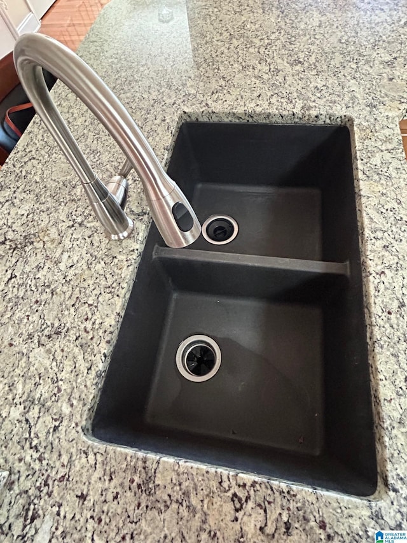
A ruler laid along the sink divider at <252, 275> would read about 0.398 meters.
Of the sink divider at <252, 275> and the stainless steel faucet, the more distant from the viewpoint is the sink divider.
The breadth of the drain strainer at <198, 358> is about 0.100 meters.
